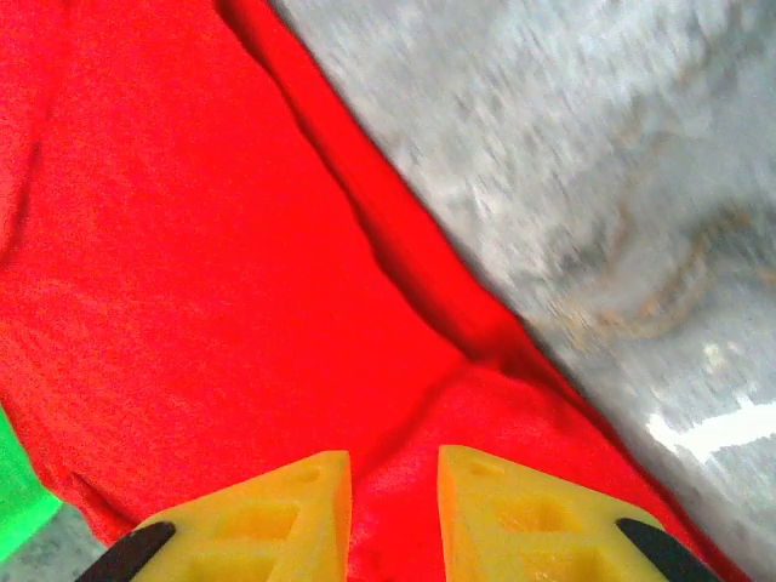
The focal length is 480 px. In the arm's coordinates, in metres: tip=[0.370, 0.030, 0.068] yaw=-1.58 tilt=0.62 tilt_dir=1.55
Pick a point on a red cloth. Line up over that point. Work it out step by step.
Red cloth: pixel (183, 268)
Where the gripper would land: (502, 352)
Offset right in the image ≈ -0.147 m
Offset up in the image ≈ -0.005 m (measured in the arm's xy plane; from this camera angle, the point appears above the landing spot)
Image right, in the arm's axes = (cos(yaw), sin(yaw)) = (cos(-1.58), sin(-1.58)) = (-0.009, -1.000)
Image up, in the arm's axes = (-sin(yaw), cos(yaw)) = (1.000, -0.009)
Move = offset right × image right + offset up × image up = -0.147 × (-0.009, -1.000) + (-0.005) × (1.000, -0.009) = (-0.004, 0.147) m
Goal = tip + move = (0.370, 0.030) + (-0.004, 0.147) = (0.366, 0.177) m
Distance to move = √((-0.004)² + 0.147²) = 0.147 m
Lined up already (within 0.02 m)? 0.147 ≥ 0.02, so no
